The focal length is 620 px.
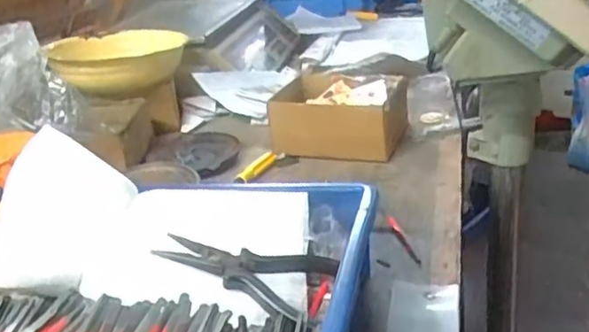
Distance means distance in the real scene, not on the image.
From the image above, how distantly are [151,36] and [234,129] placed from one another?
208mm

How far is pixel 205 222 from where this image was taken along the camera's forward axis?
52.5 cm

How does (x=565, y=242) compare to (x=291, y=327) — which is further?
(x=565, y=242)

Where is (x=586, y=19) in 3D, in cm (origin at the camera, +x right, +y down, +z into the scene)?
(21.7, -10.8, 45.7)

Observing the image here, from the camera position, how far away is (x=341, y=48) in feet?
3.752

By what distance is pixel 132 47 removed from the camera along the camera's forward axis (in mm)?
950

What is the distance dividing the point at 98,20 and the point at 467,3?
37.06 inches

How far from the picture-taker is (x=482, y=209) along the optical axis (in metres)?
1.525

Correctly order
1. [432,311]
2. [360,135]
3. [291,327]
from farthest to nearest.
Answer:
[360,135], [432,311], [291,327]

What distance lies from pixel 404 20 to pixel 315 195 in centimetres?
84.2

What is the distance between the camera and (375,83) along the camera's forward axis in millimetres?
770

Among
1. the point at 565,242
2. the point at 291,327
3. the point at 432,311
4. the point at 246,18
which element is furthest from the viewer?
the point at 565,242

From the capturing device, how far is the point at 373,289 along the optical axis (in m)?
0.514

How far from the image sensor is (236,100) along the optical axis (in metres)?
0.881

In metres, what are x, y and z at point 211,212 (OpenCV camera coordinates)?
(-0.070, 0.039, 0.525)

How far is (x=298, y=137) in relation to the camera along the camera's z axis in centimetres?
73.8

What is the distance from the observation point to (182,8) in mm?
1336

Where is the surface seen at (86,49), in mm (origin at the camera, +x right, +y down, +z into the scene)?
(-305, -171, 921)

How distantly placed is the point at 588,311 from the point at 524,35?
1086mm

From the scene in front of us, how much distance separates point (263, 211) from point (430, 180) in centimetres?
22.2

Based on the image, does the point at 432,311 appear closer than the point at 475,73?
Yes

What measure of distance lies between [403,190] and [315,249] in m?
0.172
